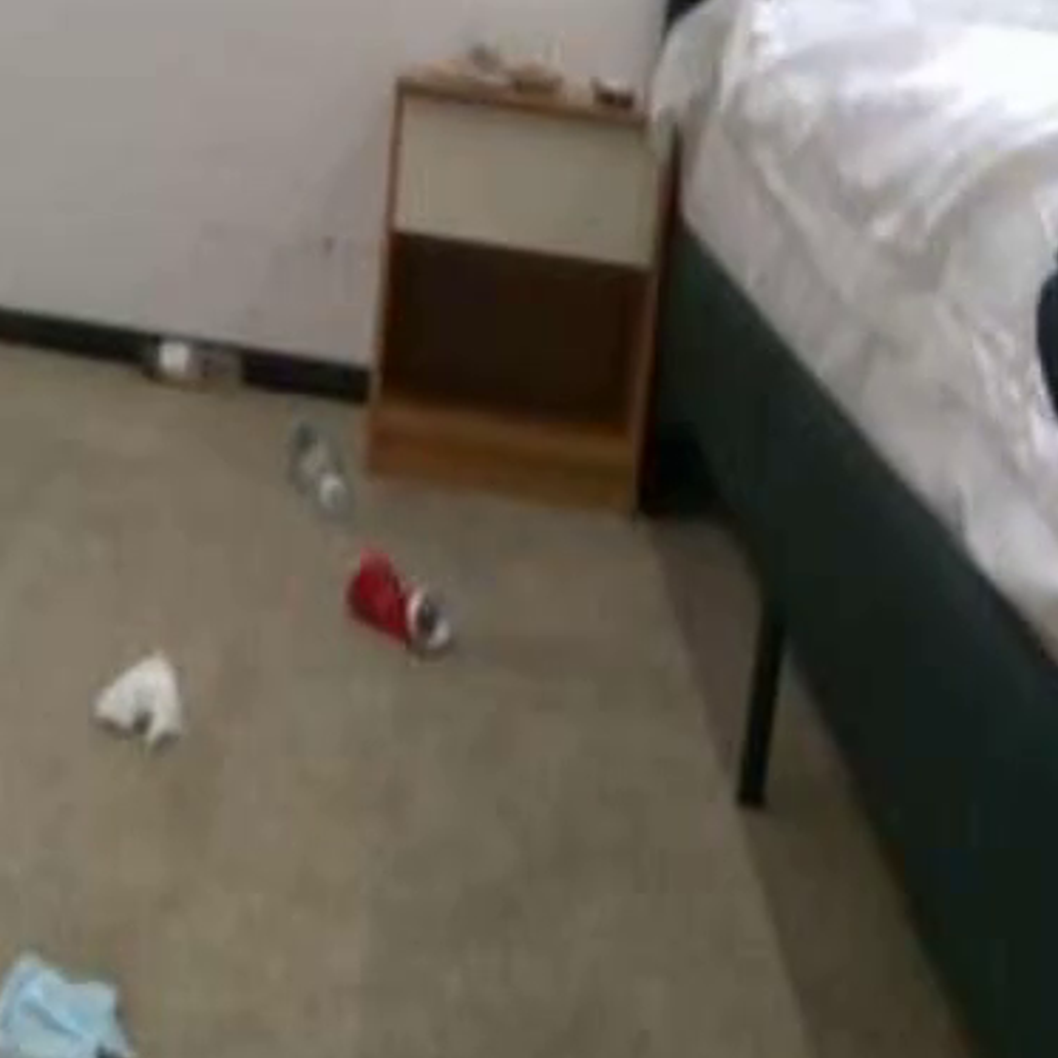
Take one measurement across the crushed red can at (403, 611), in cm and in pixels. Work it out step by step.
Actual size ≈ 12.6 cm
Edges: (353, 573), (448, 645)
Size in the image = √((448 − 353)² + (645 − 573)²) = 119 px
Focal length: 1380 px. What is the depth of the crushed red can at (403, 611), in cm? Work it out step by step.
Depth = focal length × actual size / size in the image = 1380 × 12.6 / 119 = 146.1 cm
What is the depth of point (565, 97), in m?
1.978
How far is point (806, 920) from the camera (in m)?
1.154
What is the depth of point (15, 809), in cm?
114.8
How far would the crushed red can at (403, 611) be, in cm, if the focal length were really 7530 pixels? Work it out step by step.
Depth = focal length × actual size / size in the image = 7530 × 12.6 / 119 = 797.3 cm
